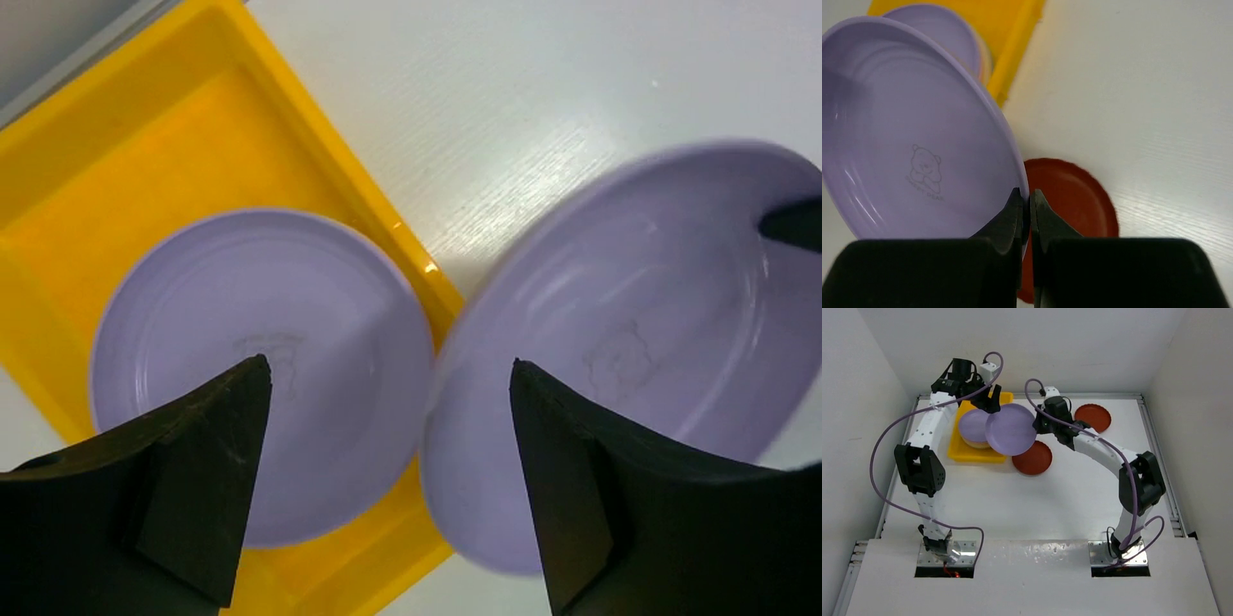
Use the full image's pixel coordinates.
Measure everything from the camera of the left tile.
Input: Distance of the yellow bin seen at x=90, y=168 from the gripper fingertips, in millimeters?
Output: 324mm
